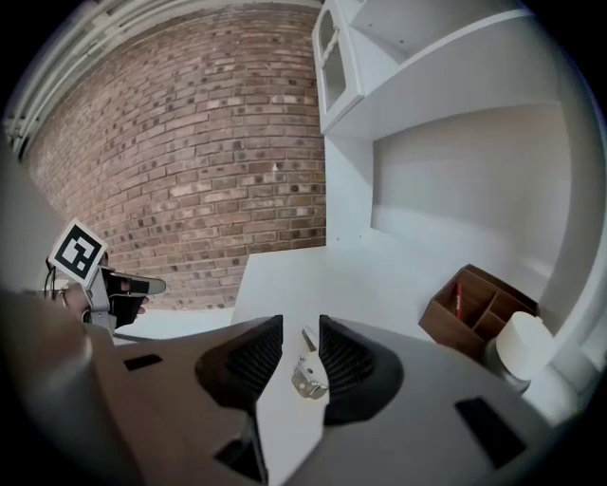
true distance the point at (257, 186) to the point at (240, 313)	21.7 inches
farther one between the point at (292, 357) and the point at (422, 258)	the point at (422, 258)
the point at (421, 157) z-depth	15.0 inches
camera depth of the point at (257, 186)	24.8 inches
